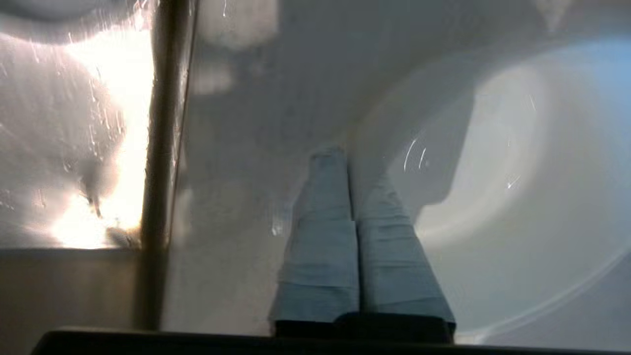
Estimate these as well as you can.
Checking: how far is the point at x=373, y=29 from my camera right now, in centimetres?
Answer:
The point at x=373, y=29 sits about 13.1 cm away.
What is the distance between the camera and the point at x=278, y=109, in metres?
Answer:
Close to 0.143 m.
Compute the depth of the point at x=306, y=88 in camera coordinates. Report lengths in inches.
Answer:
5.4 in, roughly.
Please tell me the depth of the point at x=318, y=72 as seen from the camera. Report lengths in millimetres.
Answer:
Approximately 134 mm.
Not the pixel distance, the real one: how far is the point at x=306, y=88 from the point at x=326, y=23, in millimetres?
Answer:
Looks like 27 mm.
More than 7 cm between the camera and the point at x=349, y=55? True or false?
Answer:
true
